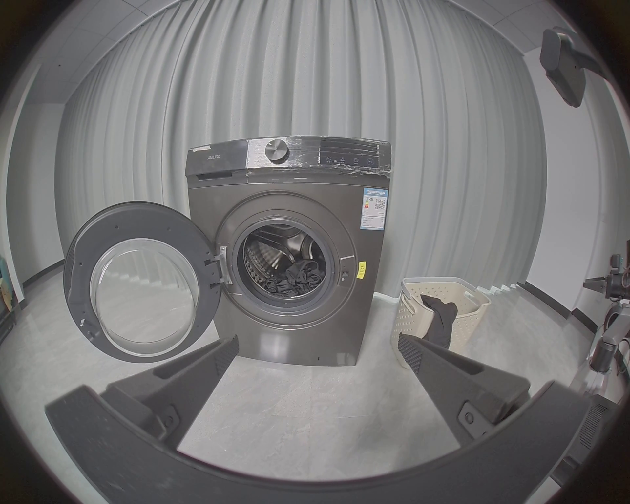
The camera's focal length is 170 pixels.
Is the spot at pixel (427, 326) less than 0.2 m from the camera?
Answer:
No
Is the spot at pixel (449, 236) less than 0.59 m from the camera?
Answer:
No
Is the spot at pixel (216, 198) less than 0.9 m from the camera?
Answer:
Yes
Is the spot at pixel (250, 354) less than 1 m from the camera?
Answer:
Yes
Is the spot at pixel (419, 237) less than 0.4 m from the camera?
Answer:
No
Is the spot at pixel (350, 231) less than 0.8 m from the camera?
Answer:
Yes
